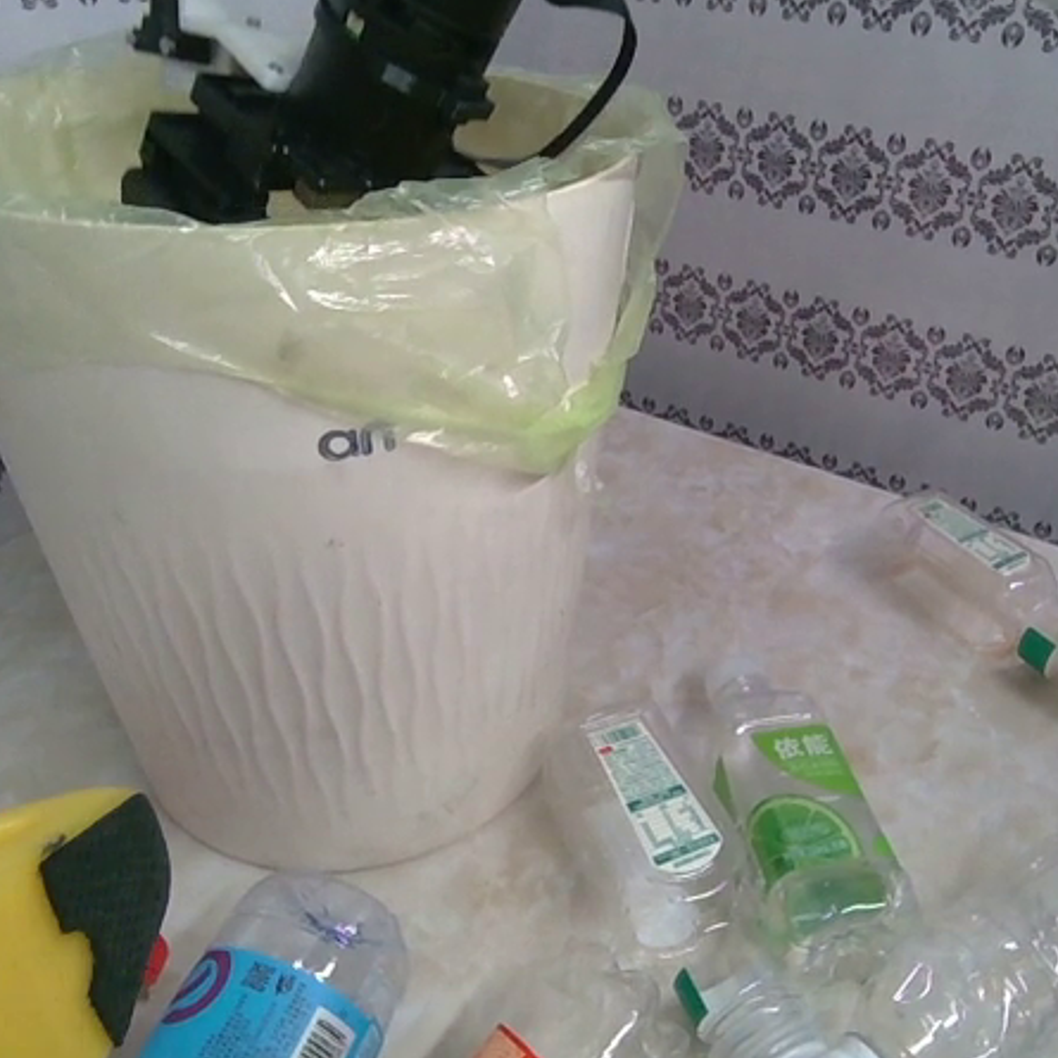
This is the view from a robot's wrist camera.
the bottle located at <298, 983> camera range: 30.3 centimetres.
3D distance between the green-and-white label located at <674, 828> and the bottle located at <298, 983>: 15.0 centimetres.
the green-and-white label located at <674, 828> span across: 2.8 centimetres.
